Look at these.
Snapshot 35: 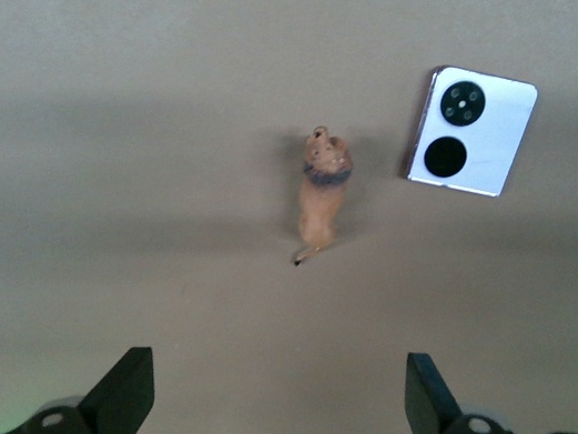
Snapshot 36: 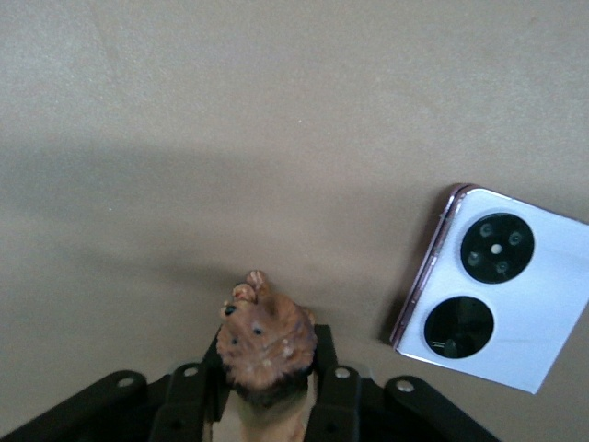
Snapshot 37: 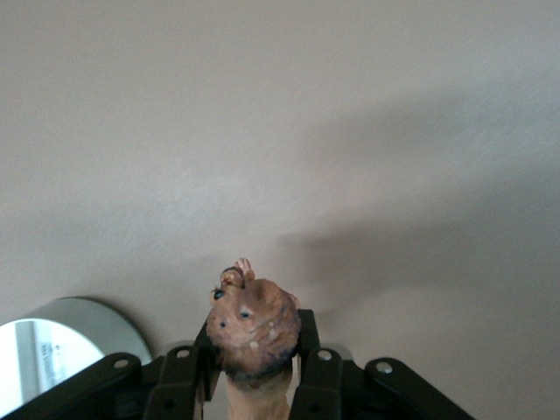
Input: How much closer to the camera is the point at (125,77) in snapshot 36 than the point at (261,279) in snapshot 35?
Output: 22.5 centimetres.
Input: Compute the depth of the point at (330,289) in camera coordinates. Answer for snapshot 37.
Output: About 22.6 centimetres.
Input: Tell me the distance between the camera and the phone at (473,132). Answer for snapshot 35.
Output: About 30.4 centimetres.
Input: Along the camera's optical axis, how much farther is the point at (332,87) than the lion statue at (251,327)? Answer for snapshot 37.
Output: About 10.1 centimetres.
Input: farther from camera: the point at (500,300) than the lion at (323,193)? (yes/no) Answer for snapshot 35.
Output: Yes.
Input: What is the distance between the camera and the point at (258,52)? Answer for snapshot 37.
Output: About 21.3 centimetres.
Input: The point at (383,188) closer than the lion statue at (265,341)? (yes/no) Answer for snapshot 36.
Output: No.
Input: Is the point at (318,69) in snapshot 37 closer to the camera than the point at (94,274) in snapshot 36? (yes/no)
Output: No.
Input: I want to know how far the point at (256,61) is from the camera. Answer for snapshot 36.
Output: About 15.1 centimetres.
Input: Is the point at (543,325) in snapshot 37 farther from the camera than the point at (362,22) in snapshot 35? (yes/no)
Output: No.
